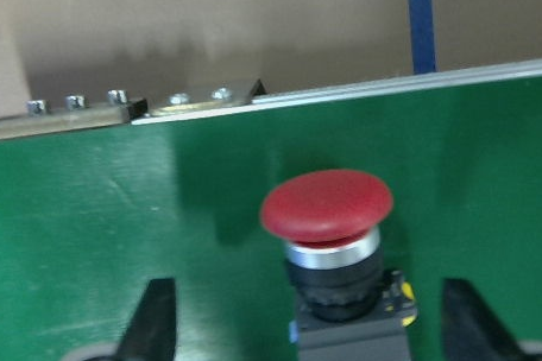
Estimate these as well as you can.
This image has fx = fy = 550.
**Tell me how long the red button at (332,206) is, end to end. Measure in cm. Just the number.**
4.2

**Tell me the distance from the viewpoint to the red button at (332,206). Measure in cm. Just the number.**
16.8

